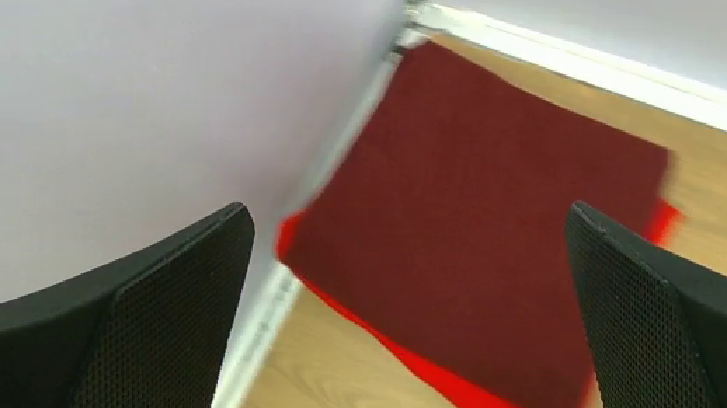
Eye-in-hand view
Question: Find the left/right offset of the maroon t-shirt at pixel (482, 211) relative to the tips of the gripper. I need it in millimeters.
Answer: Best guess: 49 mm to the right.

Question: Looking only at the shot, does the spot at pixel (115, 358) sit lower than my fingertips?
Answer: Yes.

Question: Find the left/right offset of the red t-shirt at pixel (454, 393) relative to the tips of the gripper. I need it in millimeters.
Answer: Best guess: 25 mm to the right.

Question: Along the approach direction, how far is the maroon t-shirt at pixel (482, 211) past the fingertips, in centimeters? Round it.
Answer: Approx. 16 cm.

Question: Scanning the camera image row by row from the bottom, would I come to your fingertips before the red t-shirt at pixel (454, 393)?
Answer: No.

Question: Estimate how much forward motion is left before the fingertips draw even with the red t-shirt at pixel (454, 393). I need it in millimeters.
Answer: Roughly 37 mm ahead of the tips.

